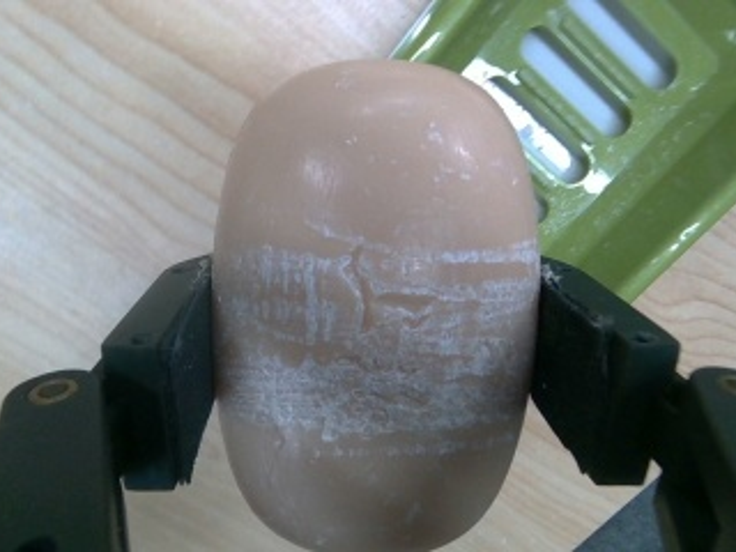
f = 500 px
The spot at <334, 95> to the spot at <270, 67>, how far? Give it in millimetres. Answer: 88
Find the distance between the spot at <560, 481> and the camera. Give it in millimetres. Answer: 206
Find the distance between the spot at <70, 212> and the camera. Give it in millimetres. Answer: 160
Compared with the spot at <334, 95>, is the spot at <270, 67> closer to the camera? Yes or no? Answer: no
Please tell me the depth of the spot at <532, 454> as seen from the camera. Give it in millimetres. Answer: 200
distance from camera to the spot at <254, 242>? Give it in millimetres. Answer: 76
